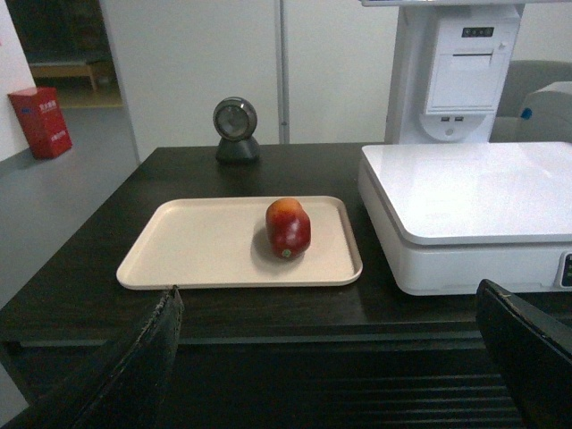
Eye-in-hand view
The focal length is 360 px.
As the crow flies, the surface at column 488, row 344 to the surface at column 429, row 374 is 34.3 cm.
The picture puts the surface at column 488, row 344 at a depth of 9.4 cm.
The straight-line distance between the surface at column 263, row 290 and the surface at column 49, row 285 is 26.9 cm.
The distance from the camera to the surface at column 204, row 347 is 38.1 cm.
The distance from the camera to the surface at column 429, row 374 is 39.4 cm.
